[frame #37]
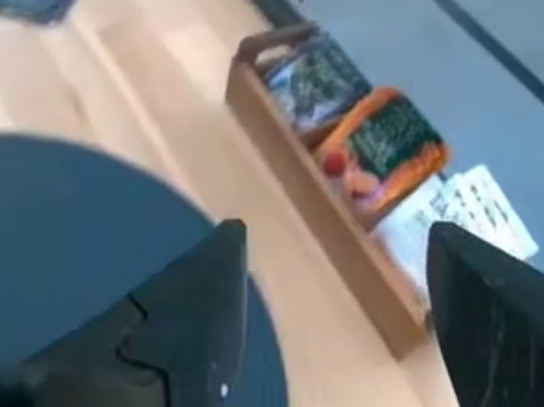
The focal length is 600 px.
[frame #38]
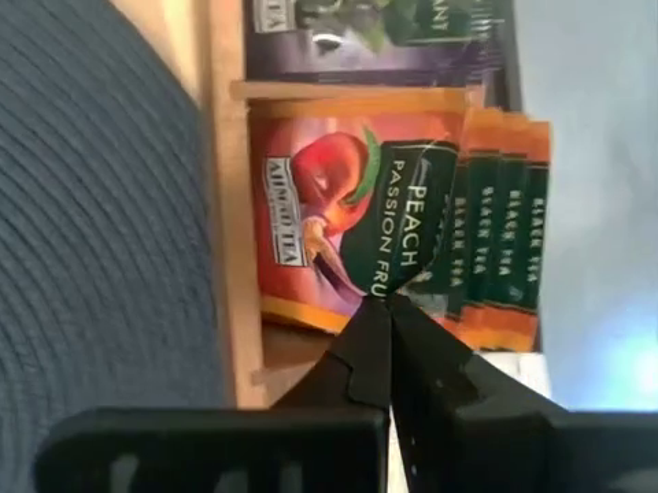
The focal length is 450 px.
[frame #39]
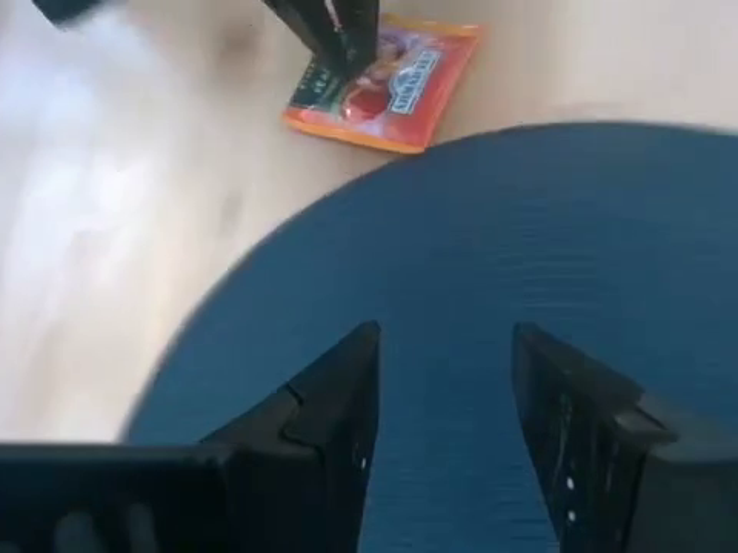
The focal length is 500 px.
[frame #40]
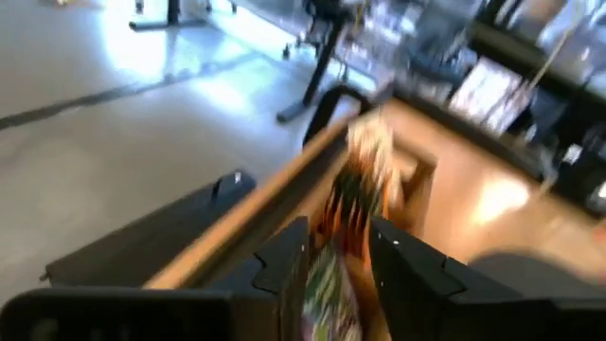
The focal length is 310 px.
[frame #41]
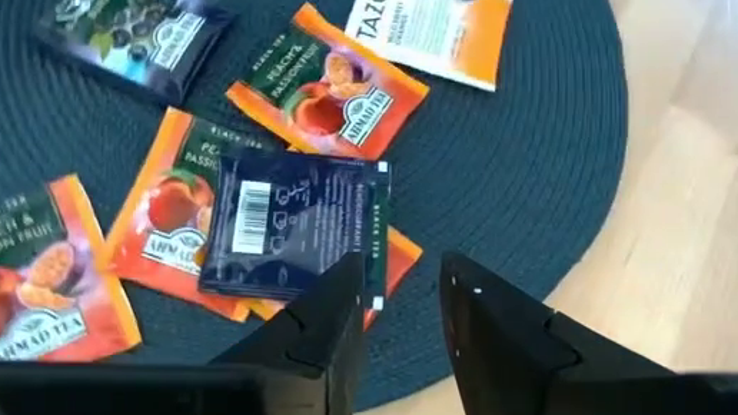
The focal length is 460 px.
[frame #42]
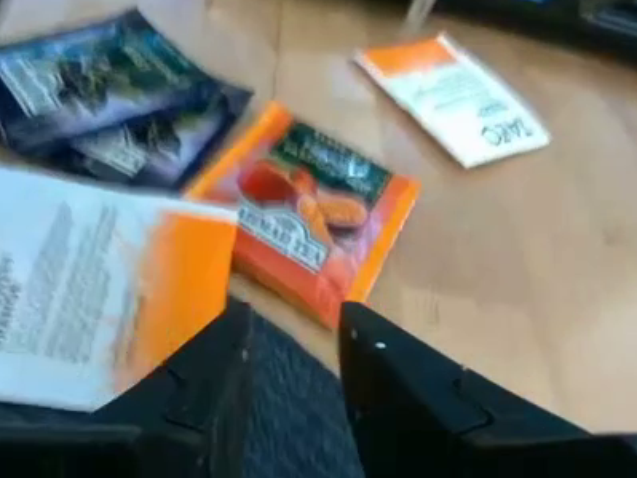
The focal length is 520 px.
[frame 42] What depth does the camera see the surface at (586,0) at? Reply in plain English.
The depth is 31.4 cm.
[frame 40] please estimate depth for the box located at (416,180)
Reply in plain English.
That's 30.4 cm.
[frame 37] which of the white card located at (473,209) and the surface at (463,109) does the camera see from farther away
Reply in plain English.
The surface at (463,109) is the farther one.
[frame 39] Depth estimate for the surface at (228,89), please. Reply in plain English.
The depth is 24.9 cm.
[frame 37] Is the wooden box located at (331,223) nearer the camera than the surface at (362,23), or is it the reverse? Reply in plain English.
The wooden box located at (331,223), I think.
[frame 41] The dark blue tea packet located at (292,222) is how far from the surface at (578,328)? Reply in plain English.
About 14.6 cm, straight-line.
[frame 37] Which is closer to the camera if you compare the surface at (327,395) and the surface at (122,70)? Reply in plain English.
Pretty sure it's the surface at (327,395).
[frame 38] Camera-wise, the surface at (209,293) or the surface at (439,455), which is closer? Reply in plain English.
the surface at (439,455)
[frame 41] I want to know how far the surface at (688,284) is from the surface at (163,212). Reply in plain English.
roughly 25.9 cm
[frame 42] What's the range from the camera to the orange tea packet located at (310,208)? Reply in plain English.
The depth is 17.3 cm.
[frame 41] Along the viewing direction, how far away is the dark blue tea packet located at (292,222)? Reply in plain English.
That's 20.1 cm.
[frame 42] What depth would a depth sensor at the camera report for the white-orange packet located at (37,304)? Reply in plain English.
Looks like 11.9 cm.
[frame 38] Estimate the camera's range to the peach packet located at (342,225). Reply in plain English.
11.5 cm.
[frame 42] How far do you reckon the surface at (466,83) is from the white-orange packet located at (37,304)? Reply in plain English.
Looks like 22.3 cm.
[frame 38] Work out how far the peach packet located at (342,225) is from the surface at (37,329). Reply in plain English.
It comes to 10.6 cm.
